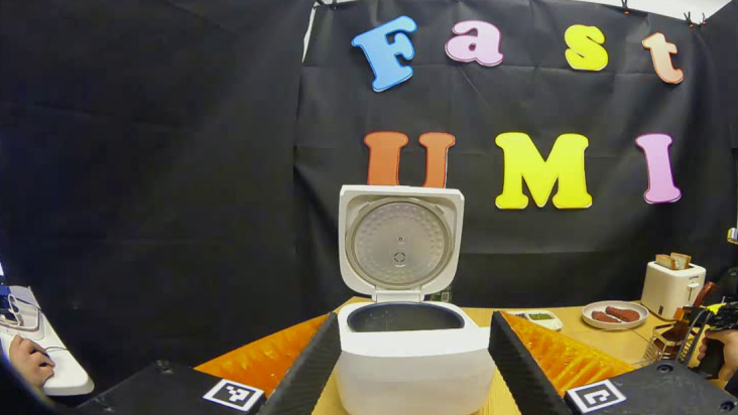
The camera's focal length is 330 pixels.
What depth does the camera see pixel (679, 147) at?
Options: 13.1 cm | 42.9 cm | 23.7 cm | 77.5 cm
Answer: 77.5 cm
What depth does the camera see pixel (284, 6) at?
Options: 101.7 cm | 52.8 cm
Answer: 101.7 cm
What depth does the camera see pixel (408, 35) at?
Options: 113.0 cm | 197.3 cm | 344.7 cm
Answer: 113.0 cm
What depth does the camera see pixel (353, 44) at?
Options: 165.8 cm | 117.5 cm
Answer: 117.5 cm
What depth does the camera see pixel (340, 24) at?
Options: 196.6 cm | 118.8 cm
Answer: 118.8 cm
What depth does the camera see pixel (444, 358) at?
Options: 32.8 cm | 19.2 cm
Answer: 32.8 cm
